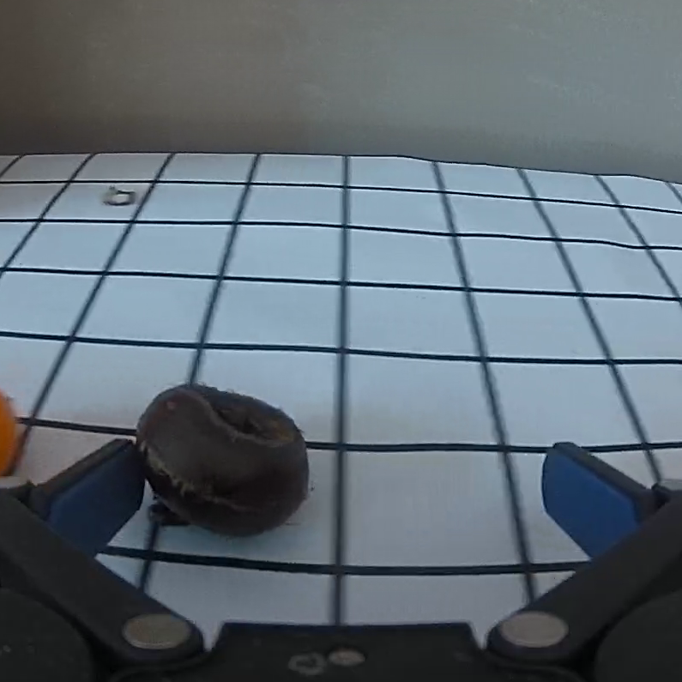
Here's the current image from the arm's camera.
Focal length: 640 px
<question>To drag the dark brown wrinkled fruit at (226, 459) toward the centre of the photo, which way should it be pulled, right or left?</question>
<answer>right</answer>
<question>If the dark brown wrinkled fruit at (226, 459) were pushed a little toward the right edge of the frame, would it get farther from the centre?</question>
<answer>no</answer>
